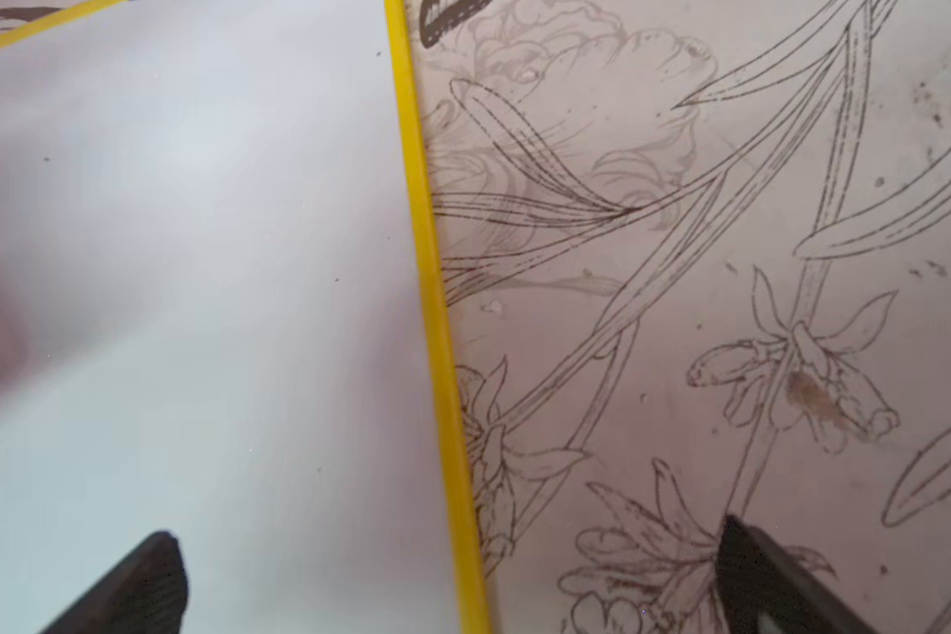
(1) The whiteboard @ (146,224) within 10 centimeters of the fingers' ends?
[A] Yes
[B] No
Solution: B
